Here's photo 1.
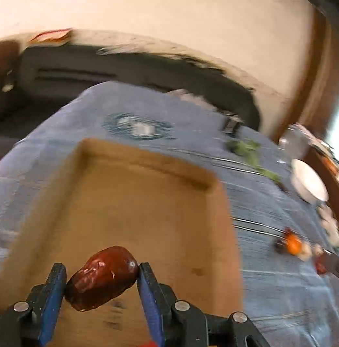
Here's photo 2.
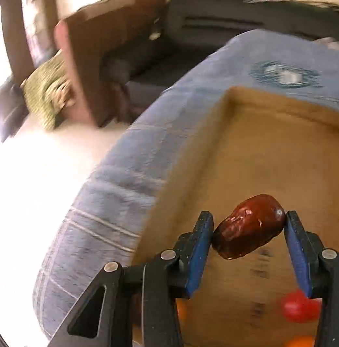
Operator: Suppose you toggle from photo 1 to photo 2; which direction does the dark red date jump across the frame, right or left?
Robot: Right
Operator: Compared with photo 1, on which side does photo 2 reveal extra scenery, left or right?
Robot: Left
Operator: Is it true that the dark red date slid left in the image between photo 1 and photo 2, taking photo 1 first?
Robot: No
